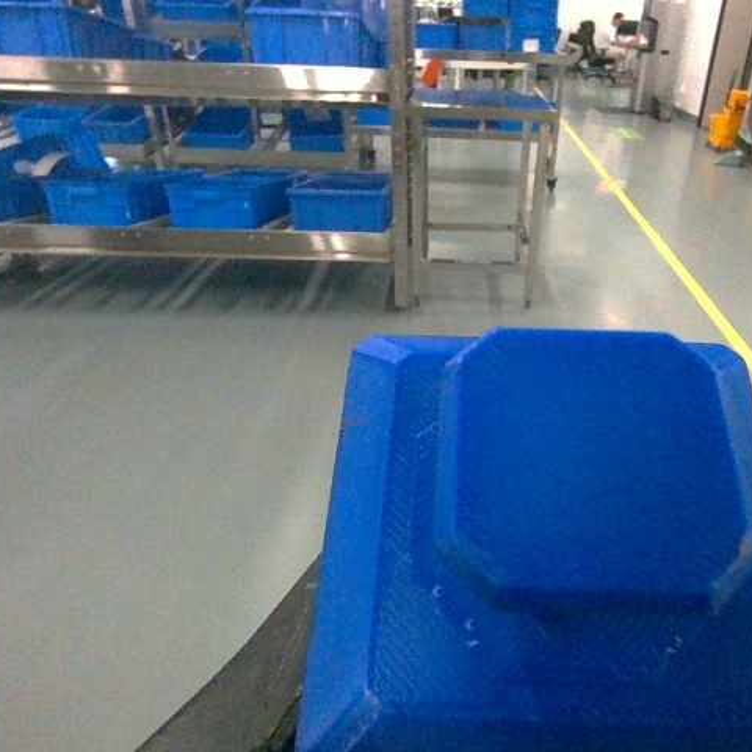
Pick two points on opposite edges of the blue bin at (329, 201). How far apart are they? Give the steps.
True span ~ 35.6 cm
Edge pixels: (290, 201), (390, 201)
Span in pixels = 390 - 290 = 100 px
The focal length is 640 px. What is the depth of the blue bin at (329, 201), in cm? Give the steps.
Depth = focal length * true span / span in pixels = 640 * 35.6 / 100 = 227.8 cm
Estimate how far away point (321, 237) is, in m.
2.29
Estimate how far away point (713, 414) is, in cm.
6.6
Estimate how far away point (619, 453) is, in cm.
6.4
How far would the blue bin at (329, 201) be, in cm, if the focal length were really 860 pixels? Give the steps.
Depth = focal length * true span / span in pixels = 860 * 35.6 / 100 = 306.2 cm
